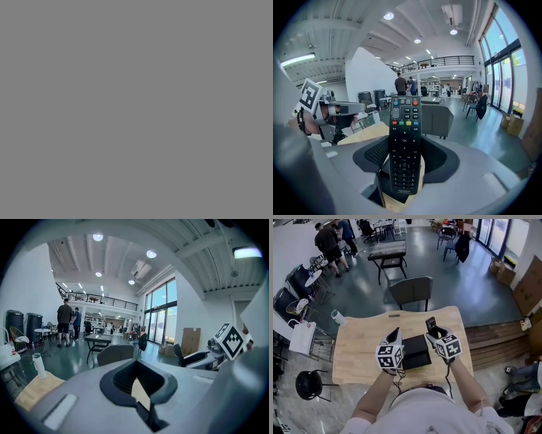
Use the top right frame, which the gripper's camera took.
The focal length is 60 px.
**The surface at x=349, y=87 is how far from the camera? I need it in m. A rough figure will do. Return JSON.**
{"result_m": 1.87}

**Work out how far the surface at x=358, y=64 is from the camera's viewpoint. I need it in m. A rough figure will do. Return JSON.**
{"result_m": 2.10}

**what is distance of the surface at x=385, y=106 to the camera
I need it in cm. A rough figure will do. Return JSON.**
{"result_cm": 341}

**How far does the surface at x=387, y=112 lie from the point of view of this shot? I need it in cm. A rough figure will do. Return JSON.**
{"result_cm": 282}

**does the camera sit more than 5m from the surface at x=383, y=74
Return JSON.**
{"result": false}

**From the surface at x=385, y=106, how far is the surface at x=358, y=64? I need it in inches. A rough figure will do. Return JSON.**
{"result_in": 98}

